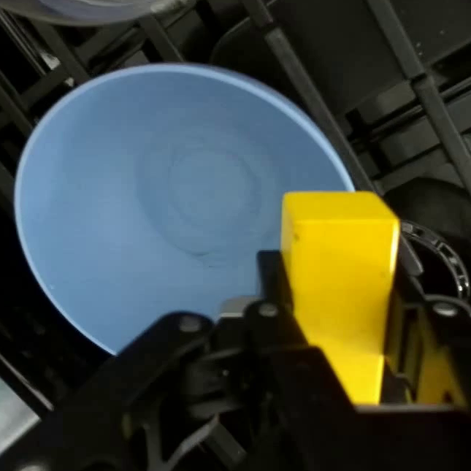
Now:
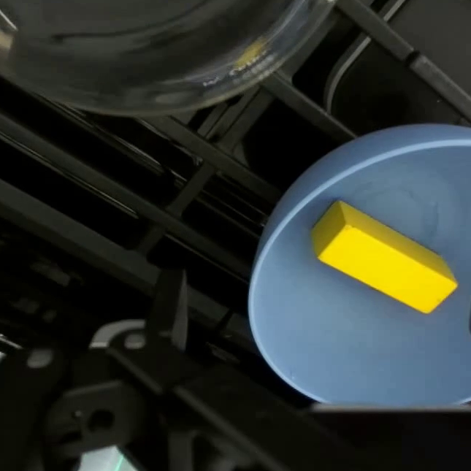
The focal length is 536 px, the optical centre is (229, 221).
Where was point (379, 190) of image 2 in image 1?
[212, 155]
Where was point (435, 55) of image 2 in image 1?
[298, 39]
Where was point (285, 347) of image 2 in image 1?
[57, 262]
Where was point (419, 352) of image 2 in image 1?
hidden
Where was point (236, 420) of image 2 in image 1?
on the gripper
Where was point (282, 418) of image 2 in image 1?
on the gripper
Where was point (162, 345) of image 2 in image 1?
on the gripper
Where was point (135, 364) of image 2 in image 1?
on the gripper
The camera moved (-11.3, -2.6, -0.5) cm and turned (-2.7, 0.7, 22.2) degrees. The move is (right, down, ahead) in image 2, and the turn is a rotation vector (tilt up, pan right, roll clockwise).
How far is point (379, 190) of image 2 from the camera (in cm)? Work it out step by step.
Match in image 1: (212, 155)
Lens distortion: small
With the camera's turn undone = (212, 155) rotated by (2.7, -0.7, -22.2) degrees = (177, 142)
Shift in x = 177 - 379 = -202 px
Pixels from centre = 177 - 229 = -52 px
Depth = (focal length * move right - pixels from centre * move ahead) / shift = (536 * (-11.3) - (-52) * (-0.5)) / (-202) = (-6056.8 - 26) / (-202) = -6082.8 / (-202) = 30.1 cm
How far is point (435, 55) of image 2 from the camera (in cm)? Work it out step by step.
Match in image 1: (298, 39)
Lens distortion: small
With the camera's turn undone = (298, 39) rotated by (2.7, -0.7, -22.2) degrees = (213, -1)
Shift in x = 213 - 435 = -222 px
Pixels from centre = 213 - 229 = -16 px
Depth = (focal length * move right - pixels from centre * move ahead) / shift = (536 * (-11.3) - (-16) * (-0.5)) / (-222) = (-6056.8 - 8) / (-222) = -6064.8 / (-222) = 27.3 cm
